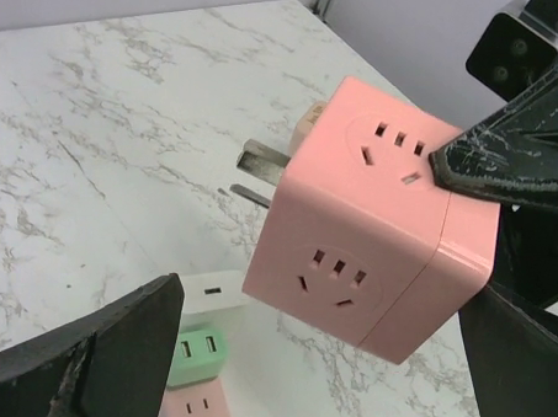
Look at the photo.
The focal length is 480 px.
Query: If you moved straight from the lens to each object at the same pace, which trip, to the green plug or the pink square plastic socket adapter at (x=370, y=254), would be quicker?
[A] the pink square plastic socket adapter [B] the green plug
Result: A
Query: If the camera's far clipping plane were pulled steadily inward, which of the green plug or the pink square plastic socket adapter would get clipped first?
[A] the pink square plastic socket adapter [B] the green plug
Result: B
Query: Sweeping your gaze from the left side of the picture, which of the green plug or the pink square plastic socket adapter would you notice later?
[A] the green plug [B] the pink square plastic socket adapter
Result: B
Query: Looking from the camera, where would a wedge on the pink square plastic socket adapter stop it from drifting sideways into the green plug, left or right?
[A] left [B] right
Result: A
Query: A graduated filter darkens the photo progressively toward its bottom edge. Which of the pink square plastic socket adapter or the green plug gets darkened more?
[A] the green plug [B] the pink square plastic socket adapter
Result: A
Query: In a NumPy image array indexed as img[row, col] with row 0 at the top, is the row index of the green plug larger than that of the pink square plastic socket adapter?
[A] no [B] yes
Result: B
